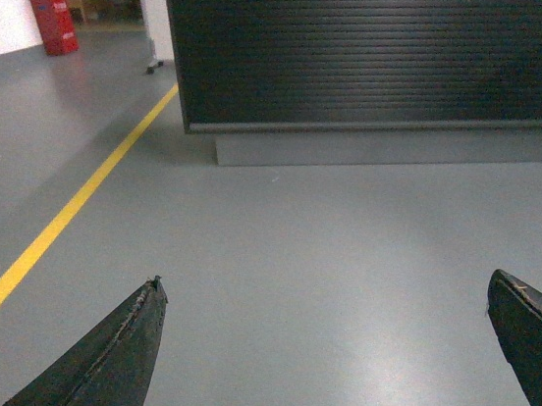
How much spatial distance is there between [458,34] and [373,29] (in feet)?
0.841

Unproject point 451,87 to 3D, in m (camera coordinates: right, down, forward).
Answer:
(0.570, -0.366, 1.225)

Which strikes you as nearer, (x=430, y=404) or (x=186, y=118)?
(x=430, y=404)

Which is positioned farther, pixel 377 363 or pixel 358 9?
pixel 358 9

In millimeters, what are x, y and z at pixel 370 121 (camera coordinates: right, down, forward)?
(326, -269, 1283)

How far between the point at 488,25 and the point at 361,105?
428 mm

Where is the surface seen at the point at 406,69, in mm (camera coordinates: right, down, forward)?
(419, -415, 1202)

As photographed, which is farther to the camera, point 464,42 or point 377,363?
point 464,42

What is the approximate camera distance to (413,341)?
76.7 centimetres

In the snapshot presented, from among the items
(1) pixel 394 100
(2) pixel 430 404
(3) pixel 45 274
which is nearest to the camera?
(2) pixel 430 404

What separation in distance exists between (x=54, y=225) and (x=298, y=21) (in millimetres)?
919

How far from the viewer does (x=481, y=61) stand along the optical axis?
1.185 meters

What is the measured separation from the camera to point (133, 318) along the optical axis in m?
0.084

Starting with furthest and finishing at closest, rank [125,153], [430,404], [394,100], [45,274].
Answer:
[125,153] > [394,100] > [45,274] > [430,404]

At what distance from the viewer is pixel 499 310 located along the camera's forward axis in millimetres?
92

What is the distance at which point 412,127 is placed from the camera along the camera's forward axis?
128.5cm

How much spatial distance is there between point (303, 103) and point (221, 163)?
37.9 centimetres

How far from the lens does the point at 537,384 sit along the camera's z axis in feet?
0.262

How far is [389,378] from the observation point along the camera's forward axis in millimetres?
703

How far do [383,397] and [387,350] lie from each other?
10.2 centimetres

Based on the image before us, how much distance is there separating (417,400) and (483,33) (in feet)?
3.449

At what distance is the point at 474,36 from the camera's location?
115.5cm

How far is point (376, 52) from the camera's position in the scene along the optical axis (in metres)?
1.180
